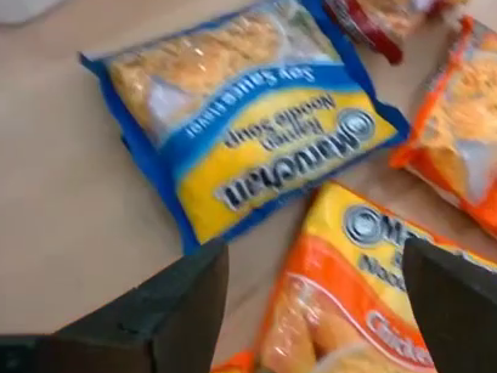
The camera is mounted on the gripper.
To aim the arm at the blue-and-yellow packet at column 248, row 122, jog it 1.1 inches left and 0.7 inches up.
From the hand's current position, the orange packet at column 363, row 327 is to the right.
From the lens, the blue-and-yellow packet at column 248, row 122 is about 7.7 inches away.
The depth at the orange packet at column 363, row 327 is 7.2 inches.
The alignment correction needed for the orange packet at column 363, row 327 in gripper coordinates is 1.1 inches right and 2.7 inches down.
